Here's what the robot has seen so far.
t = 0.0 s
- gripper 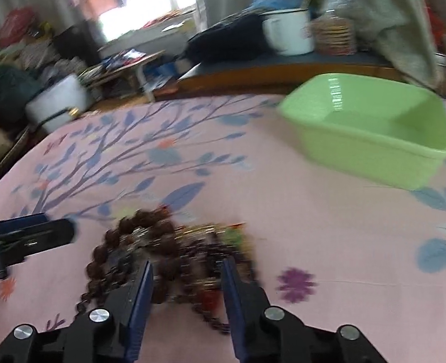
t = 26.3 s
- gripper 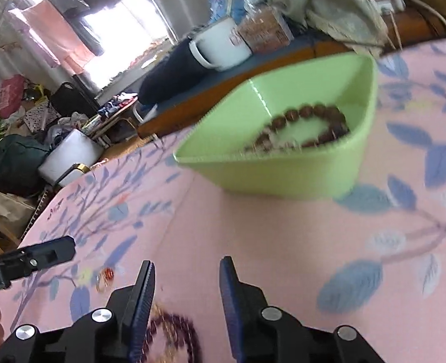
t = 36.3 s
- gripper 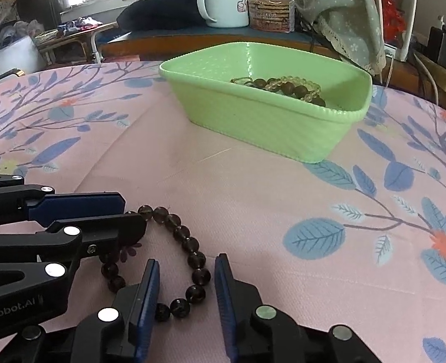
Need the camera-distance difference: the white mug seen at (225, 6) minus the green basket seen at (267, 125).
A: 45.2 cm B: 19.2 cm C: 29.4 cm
B
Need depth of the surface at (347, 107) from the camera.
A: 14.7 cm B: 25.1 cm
B
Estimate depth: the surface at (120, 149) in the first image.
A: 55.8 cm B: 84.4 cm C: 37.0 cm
C
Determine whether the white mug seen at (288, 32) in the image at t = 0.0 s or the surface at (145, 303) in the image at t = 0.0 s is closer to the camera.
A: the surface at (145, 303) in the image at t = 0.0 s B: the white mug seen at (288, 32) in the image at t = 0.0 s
A
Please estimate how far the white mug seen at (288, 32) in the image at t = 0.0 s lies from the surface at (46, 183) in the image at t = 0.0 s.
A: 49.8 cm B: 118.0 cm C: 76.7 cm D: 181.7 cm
A
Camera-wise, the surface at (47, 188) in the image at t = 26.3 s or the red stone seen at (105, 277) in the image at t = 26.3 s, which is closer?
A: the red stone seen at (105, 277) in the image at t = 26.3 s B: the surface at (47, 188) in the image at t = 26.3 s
A
